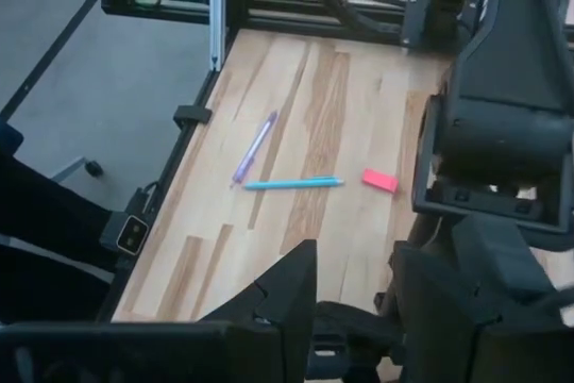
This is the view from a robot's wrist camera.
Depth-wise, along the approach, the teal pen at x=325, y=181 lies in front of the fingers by 37.2 cm.
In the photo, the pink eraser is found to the right of the gripper.
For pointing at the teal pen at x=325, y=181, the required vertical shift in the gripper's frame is down.
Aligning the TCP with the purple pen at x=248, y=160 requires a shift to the left.
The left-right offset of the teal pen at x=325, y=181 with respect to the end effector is 0.8 cm to the left.
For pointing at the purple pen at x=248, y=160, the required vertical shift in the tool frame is down.
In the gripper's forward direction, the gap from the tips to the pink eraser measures 37.2 cm.
